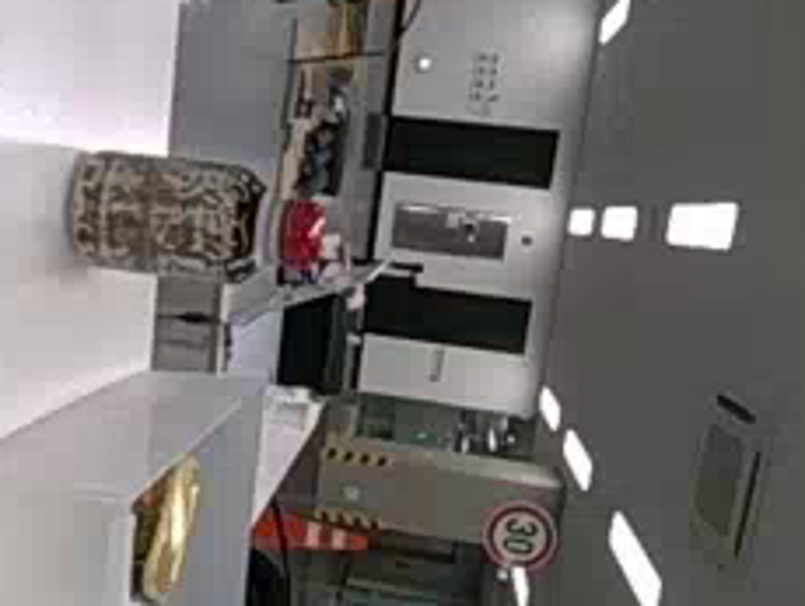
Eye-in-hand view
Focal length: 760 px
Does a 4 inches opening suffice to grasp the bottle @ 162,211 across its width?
Yep.
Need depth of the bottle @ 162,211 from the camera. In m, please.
The camera is 0.394 metres from the bottle @ 162,211.
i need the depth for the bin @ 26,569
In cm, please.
About 31.7 centimetres from the camera.
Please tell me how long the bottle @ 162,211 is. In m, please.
around 0.104 metres
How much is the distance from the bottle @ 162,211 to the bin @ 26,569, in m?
My estimate is 0.185 metres.
